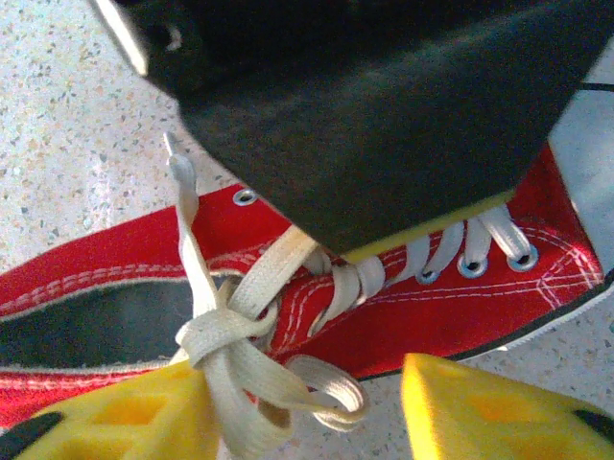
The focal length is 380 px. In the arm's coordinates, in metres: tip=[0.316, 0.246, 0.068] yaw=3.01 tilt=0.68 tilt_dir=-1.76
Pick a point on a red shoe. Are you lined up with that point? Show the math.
Red shoe: at (94, 310)
Where the gripper would land if it went straight down: (311, 365)
Gap right in the image: about -0.062 m
Gap up in the image: about 0.015 m
Image right, in the arm's axes = (cos(yaw), sin(yaw)) = (cos(3.01), sin(3.01)) = (-0.991, 0.131)
Image up, in the arm's axes = (-sin(yaw), cos(yaw)) = (-0.131, -0.991)
Move = gap right * image right + gap up * image up = -0.062 * (-0.991, 0.131) + 0.015 * (-0.131, -0.991) = (0.059, -0.023) m
New position = tip + move = (0.316, 0.246) + (0.059, -0.023) = (0.375, 0.223) m
Length of the move = sqrt(0.059^2 + (-0.023)^2) = 0.063 m
Lined up (within 0.02 m)? 0.063 >= 0.02, so no
